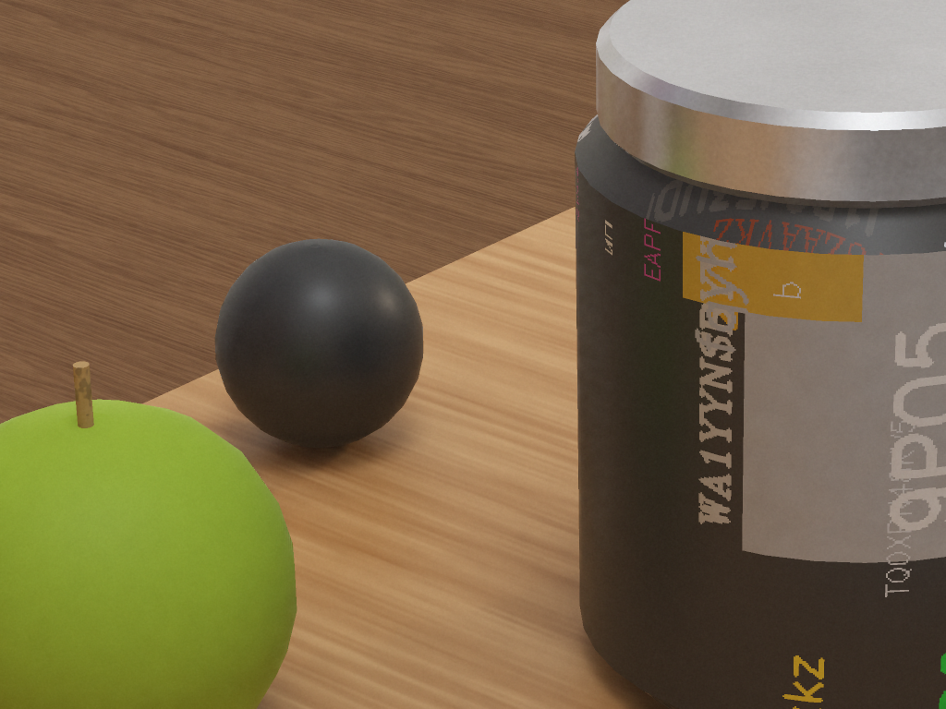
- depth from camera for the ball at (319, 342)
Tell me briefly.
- Around 58.7 centimetres.
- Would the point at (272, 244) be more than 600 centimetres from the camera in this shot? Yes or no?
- no
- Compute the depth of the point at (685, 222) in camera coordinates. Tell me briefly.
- 47.4 centimetres from the camera.
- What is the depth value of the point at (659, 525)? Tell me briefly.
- Looks like 49.7 centimetres.
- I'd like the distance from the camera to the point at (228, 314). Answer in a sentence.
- The camera is 59.8 centimetres from the point at (228, 314).
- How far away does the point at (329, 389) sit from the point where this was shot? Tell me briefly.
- Looks like 58.9 centimetres.
